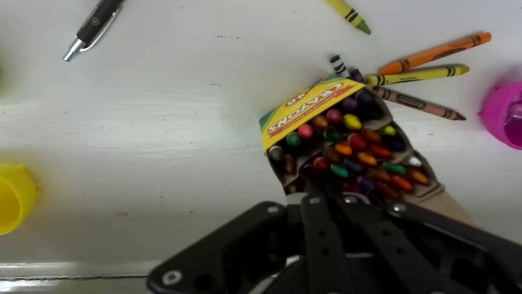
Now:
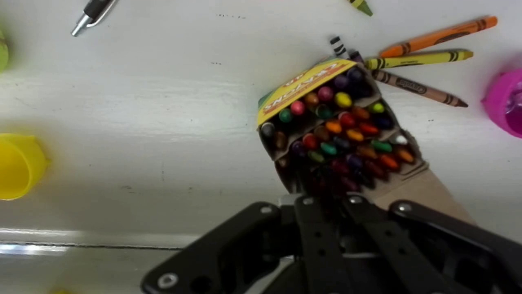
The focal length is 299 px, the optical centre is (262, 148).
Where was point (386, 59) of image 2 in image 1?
[386, 76]
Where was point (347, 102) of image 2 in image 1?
[357, 124]
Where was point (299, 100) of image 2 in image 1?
[307, 123]
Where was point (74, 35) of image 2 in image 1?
[66, 60]
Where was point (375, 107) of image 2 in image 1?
[386, 129]
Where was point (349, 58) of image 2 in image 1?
[349, 76]
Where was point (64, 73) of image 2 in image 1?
[56, 99]
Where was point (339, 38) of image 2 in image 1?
[339, 57]
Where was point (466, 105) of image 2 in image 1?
[464, 118]
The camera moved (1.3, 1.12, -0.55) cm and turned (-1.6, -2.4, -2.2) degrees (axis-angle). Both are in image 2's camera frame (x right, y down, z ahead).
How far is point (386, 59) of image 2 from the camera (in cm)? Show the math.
Same point in image 1: (386, 76)
Lens distortion: small
Corrected for the turn = (386, 76) rotated by (1.6, 2.4, 2.2) degrees = (405, 71)
Shift in x = 405 - 386 = 19 px
Pixels from centre = 405 - 262 = 143 px
Depth = (focal length * move right - pixels from centre * move ahead) / shift = (299 * 1.3 - 143 * (-0.55)) / 19 = (388.7 - (-78.65)) / 19 = 467.35 / 19 = 24.6 cm
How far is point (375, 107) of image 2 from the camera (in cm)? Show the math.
Same point in image 1: (386, 129)
Lens distortion: small
Corrected for the turn = (386, 129) rotated by (1.6, 2.4, 2.2) degrees = (402, 125)
Shift in x = 402 - 375 = 27 px
Pixels from centre = 402 - 262 = 140 px
Depth = (focal length * move right - pixels from centre * move ahead) / shift = (299 * 1.3 - 140 * (-0.55)) / 27 = (388.7 - (-77)) / 27 = 465.7 / 27 = 17.2 cm
